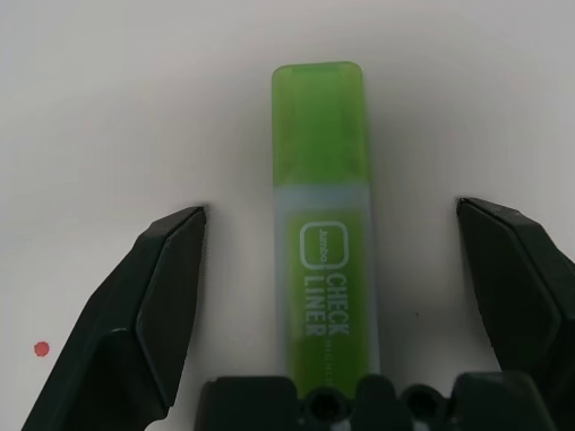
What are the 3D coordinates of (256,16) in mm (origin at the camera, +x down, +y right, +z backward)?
(-61, -9, -135)

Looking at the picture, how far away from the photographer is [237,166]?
12.9 centimetres

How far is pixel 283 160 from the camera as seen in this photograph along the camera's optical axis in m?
0.122

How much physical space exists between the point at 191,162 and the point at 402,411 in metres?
0.092

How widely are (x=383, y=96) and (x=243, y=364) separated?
0.086 metres

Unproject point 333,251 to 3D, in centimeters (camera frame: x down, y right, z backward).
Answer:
(0.9, 1.2, -11.6)

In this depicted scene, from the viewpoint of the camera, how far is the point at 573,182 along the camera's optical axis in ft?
0.390

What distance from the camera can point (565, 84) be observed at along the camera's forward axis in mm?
122

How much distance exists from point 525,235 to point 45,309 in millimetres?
127

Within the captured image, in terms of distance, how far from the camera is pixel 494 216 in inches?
4.09

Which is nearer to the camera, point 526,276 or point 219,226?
point 526,276

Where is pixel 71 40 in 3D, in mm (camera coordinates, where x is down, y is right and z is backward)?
(-56, -68, -142)

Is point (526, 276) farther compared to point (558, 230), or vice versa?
point (558, 230)

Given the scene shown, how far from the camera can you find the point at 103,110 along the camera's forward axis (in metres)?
0.136

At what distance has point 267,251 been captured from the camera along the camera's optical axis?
0.419 ft

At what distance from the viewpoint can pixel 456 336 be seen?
0.121 metres

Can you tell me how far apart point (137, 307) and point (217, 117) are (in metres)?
0.067

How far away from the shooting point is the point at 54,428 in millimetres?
64

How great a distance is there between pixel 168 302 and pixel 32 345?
0.062 m

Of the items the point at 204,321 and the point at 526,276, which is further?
the point at 204,321

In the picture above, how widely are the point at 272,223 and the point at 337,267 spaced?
2.4 centimetres
